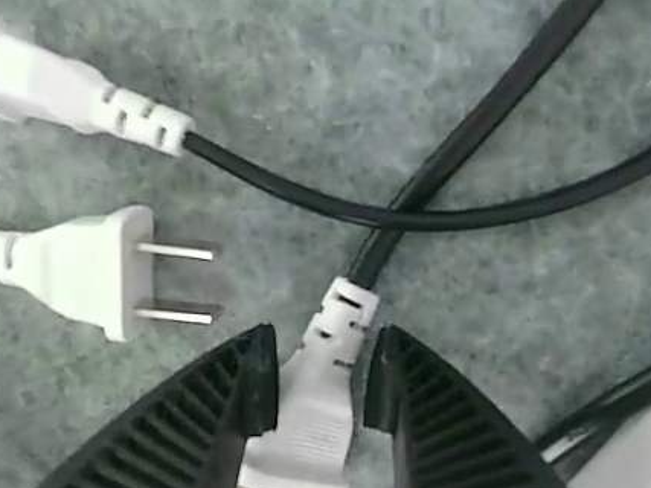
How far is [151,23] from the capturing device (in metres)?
0.13

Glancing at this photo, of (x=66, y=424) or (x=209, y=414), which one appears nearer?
(x=209, y=414)

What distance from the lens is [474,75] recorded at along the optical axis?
0.12 m

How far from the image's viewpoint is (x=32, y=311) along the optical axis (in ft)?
0.46

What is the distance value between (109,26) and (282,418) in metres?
0.08

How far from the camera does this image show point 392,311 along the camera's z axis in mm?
127

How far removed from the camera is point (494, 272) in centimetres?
12.3

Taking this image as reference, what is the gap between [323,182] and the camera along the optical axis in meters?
0.13

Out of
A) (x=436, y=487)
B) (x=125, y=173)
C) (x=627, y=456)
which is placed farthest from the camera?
(x=125, y=173)

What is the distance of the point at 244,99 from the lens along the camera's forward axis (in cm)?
12.7

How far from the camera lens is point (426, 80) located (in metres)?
0.12

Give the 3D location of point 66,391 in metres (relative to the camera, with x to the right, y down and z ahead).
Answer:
(-0.052, 0.030, 0.140)

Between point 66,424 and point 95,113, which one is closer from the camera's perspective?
point 95,113

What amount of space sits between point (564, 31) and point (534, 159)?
0.85 inches

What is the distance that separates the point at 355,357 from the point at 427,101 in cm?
4.8

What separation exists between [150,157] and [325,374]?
0.173 ft

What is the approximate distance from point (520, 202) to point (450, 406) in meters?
0.04

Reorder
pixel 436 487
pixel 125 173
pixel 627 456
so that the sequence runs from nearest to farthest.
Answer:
1. pixel 436 487
2. pixel 627 456
3. pixel 125 173

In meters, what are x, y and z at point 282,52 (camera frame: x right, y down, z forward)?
(-0.008, -0.035, 0.125)

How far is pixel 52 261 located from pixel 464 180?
0.246 ft

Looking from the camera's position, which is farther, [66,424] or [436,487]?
[66,424]

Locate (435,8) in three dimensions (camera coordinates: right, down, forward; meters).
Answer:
(0.019, -0.041, 0.120)

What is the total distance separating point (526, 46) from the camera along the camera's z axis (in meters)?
0.12
